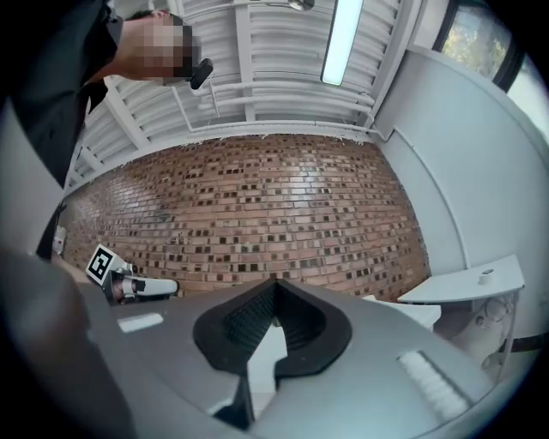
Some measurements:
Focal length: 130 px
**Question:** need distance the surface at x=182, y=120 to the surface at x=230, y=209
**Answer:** 5.2 ft

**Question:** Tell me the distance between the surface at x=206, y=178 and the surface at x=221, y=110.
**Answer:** 3.6 ft

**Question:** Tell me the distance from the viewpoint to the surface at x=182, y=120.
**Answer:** 4.2 ft

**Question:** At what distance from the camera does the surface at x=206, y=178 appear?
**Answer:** 3.4 ft

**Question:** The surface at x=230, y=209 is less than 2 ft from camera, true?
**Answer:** no

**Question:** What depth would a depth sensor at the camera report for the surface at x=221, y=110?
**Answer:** 4.3 ft

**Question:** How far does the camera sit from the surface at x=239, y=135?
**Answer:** 4.3 ft

